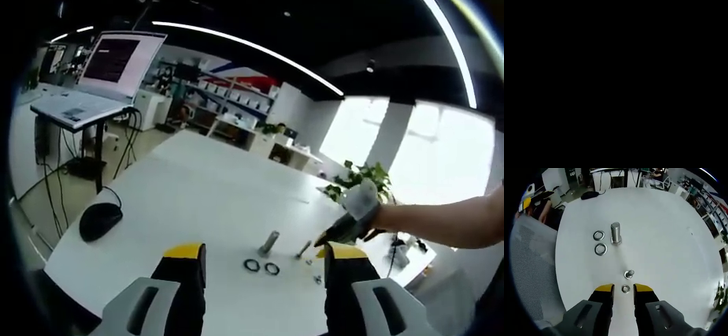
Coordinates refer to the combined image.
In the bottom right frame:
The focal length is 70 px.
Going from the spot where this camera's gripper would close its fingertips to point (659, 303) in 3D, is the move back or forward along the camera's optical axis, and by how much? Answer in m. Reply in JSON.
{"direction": "back", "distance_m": 0.076}

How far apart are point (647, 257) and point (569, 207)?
1.563 feet

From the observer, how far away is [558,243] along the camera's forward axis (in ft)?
0.678

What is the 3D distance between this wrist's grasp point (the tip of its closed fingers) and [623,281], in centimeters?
4.3

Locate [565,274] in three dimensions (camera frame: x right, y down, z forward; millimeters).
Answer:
(-166, 70, 166)

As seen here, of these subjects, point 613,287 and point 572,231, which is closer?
point 613,287

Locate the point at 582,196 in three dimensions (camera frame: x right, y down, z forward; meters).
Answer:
(-0.225, -0.324, 0.302)

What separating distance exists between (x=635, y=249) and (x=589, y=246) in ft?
0.426

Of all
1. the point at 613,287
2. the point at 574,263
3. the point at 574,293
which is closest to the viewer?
the point at 613,287

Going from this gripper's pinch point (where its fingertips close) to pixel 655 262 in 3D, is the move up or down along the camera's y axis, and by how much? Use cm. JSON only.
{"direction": "up", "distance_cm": 2.5}

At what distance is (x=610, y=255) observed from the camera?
19.1cm

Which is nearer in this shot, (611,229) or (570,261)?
(611,229)

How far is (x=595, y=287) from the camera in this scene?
0.159m

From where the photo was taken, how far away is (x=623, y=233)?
0.217 meters

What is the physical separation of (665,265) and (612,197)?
1.272 feet

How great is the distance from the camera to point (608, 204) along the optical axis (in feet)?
0.917

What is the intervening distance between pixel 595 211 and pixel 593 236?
0.446ft

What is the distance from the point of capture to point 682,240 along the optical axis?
219mm

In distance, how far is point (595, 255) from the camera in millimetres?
191

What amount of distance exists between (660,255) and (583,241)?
0.770 ft

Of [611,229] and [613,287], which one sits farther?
[611,229]

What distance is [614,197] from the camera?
1.017ft

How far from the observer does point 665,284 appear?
0.161 metres

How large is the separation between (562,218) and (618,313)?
44.4cm

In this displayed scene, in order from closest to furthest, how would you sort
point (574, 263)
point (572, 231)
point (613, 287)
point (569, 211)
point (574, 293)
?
point (613, 287) → point (574, 293) → point (574, 263) → point (572, 231) → point (569, 211)

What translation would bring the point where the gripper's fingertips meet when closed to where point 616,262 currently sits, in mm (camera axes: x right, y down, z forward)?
(-22, -28, 57)

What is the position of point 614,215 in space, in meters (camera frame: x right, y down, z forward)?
(-0.023, -0.132, 0.249)
